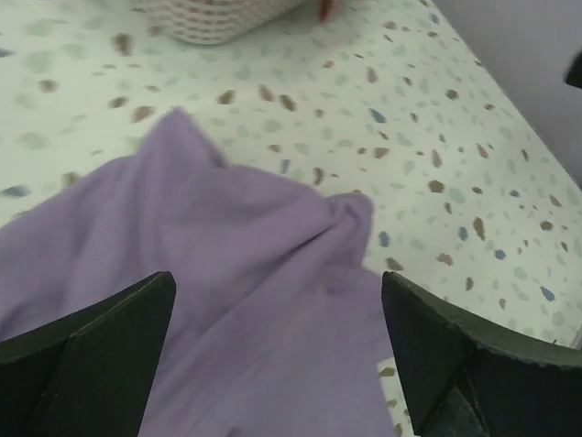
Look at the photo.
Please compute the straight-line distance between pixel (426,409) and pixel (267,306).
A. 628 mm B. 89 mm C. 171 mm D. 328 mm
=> C. 171 mm
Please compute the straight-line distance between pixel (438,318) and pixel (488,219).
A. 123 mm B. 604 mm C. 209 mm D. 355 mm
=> D. 355 mm
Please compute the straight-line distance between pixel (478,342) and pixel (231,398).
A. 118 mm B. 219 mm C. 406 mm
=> B. 219 mm
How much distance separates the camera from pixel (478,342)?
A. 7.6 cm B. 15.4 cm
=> A. 7.6 cm
